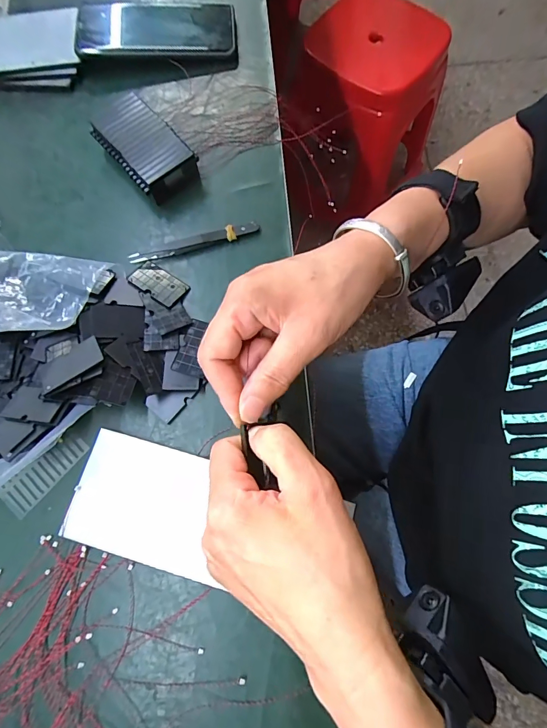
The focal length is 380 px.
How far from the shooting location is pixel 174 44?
1.311 ft

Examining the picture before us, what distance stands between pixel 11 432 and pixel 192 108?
0.34 meters

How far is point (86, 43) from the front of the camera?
0.39 metres

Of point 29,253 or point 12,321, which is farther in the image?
point 29,253

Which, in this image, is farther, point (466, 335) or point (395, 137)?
point (395, 137)

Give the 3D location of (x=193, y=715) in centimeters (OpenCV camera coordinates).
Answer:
(-5.2, 23.0, 24.8)

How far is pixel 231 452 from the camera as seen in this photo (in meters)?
0.21

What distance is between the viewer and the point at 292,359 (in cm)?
21.2

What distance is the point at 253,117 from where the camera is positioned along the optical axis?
377 millimetres

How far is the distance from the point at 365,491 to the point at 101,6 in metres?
0.61

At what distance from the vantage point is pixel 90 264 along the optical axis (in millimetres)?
325

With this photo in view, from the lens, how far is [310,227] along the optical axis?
1.350 ft

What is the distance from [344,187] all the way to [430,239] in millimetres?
1081

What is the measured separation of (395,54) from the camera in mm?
816

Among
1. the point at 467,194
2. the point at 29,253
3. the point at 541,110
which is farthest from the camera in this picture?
the point at 29,253

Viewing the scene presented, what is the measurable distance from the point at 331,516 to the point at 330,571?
22 mm

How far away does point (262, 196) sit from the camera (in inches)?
14.14

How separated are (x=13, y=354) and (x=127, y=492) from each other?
15.6 cm

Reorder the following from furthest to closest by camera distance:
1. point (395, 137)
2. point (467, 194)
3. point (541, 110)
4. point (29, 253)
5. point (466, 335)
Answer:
point (395, 137), point (466, 335), point (29, 253), point (541, 110), point (467, 194)

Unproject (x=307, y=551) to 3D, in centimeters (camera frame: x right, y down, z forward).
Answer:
(1.5, 8.3, 16.8)

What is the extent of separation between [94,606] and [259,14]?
585mm

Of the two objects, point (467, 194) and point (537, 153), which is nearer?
point (467, 194)

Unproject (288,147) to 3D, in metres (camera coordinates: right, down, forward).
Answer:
(0.015, -0.214, 0.375)
